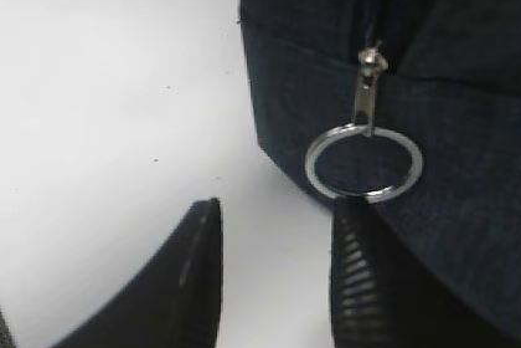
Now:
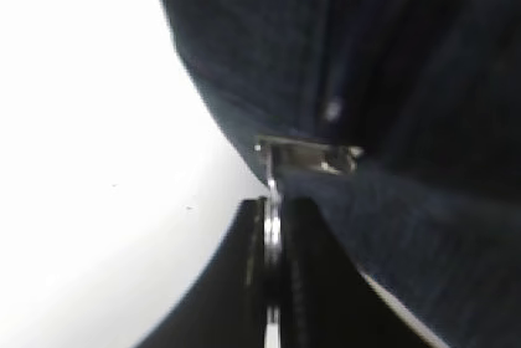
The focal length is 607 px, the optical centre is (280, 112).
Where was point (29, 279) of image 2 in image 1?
[79, 238]
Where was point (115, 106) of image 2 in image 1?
[158, 109]
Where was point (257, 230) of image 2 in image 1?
on the gripper
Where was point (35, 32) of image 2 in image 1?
[88, 54]
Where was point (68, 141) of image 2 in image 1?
[116, 135]
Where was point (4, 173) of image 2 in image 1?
[58, 158]
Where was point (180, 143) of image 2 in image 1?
[213, 137]
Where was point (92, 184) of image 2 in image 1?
[136, 167]
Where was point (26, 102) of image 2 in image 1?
[79, 105]
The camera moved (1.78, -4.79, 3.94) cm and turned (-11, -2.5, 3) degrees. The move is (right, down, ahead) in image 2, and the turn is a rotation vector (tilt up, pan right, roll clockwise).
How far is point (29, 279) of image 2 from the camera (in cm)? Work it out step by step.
In image 1: (79, 238)
Lens distortion: small
Without the rotation = (79, 238) rotated by (11, 2.5, -3) degrees = (116, 128)
Shift in y = 128 − 279 = -151 px
Pixels from centre = 128 − 112 = 16 px
Depth = (focal length × move down − pixels from centre × move ahead) / shift = (607 × (-4.79) − 16 × 3.94) / (-151) = (-2907.53 − 63.04) / (-151) = -2970.57 / (-151) = 19.7 cm
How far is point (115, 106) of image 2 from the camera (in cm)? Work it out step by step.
In image 1: (158, 109)
Lens distortion: small
Without the rotation = (158, 109) rotated by (11, 2.5, -3) degrees = (180, -3)
Shift in y = -3 − 106 = -109 px
Pixels from centre = -3 − 112 = -115 px
Depth = (focal length × move down − pixels from centre × move ahead) / shift = (607 × (-4.79) − (-115) × 3.94) / (-109) = (-2907.53 − (-453.1)) / (-109) = -2454.43 / (-109) = 22.5 cm
